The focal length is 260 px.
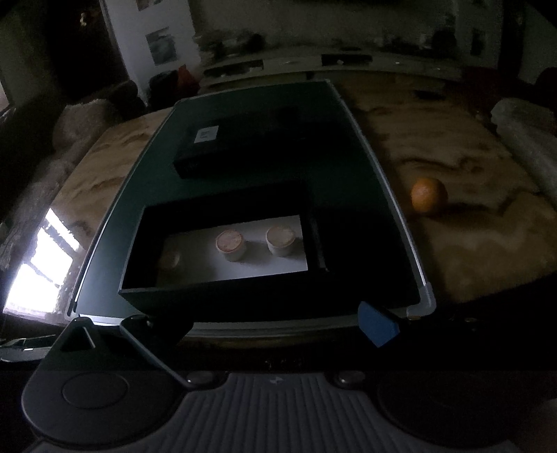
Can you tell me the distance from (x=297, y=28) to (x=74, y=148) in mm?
1871

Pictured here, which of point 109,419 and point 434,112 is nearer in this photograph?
point 109,419

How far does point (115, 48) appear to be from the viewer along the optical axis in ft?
5.080

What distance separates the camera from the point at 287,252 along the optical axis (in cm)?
34.9

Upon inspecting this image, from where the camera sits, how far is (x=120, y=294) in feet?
0.935

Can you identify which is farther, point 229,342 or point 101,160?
point 101,160

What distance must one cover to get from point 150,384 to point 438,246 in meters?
0.409

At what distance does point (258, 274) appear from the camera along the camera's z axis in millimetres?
344

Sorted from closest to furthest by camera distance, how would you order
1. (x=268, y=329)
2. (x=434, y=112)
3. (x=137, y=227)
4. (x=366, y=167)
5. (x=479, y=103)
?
(x=268, y=329) < (x=137, y=227) < (x=366, y=167) < (x=434, y=112) < (x=479, y=103)

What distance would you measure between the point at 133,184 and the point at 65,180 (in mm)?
761

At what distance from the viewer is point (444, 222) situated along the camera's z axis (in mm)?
371

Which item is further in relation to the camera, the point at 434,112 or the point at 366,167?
the point at 434,112

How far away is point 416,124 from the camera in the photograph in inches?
22.74

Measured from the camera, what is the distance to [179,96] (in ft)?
6.022

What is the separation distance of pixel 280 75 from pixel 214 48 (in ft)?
1.932

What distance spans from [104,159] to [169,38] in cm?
174.1

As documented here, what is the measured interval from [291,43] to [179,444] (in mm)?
2369

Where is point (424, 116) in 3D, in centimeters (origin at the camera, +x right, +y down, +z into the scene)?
(43.7, -36.5, 60.6)

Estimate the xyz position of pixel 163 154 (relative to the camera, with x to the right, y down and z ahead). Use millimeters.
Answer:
(-285, -219, 589)

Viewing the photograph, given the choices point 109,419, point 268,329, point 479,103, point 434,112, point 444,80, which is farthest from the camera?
point 444,80

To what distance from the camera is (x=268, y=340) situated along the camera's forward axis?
291 millimetres

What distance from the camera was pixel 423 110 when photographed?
628 millimetres

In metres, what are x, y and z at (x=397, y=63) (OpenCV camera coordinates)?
(0.993, -1.447, 1.584)
